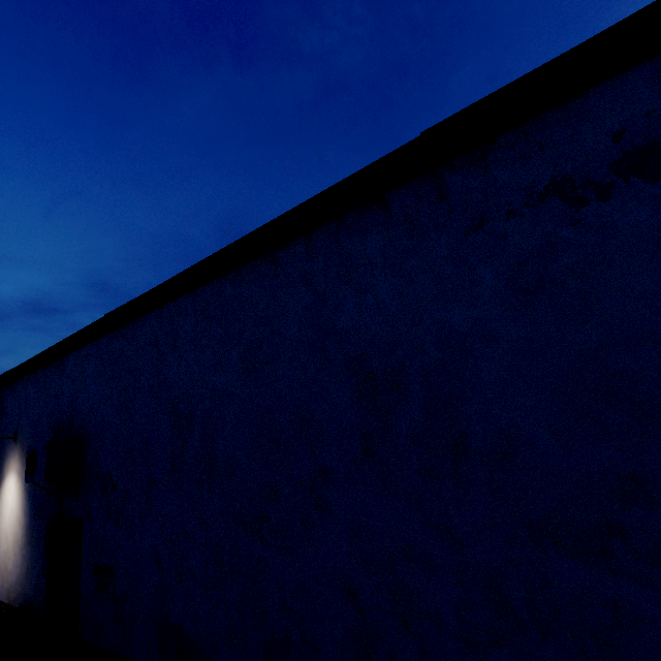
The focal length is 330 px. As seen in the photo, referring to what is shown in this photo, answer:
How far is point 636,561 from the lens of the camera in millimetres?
1659

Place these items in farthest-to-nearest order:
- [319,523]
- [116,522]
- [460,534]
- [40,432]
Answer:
1. [40,432]
2. [116,522]
3. [319,523]
4. [460,534]

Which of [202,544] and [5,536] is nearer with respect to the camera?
[202,544]

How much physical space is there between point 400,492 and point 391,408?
58 centimetres

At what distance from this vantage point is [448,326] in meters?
2.32

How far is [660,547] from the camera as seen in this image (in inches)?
63.8

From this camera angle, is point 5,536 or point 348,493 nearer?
point 348,493

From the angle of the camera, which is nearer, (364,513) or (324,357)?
(364,513)

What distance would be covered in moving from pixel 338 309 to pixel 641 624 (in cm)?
250

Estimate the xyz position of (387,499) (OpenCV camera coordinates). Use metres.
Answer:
(0.41, 1.22, 2.38)

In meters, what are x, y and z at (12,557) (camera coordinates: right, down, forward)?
(-5.66, 4.04, 5.89)

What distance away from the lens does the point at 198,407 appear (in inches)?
145

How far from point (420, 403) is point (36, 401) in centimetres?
744

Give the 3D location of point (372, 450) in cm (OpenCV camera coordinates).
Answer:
(32, 91, 250)

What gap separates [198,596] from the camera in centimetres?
327

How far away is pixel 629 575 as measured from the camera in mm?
1666

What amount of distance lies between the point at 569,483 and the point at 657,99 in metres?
2.22

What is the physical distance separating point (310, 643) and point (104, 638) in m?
3.28

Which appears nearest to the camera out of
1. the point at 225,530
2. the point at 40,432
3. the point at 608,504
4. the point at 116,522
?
the point at 608,504

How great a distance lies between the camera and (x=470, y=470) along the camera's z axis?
6.96ft

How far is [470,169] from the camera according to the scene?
2.39m

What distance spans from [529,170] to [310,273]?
182cm

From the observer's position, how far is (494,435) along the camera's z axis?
207cm
